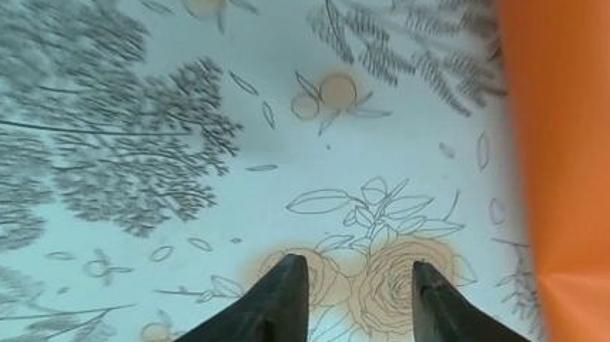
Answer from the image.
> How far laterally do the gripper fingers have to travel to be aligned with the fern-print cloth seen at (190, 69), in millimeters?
left 48 millimeters
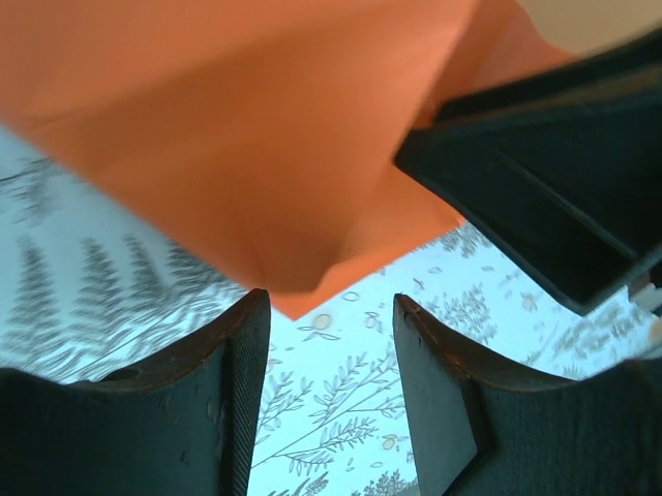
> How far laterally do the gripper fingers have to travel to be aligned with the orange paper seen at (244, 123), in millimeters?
left 32 millimeters
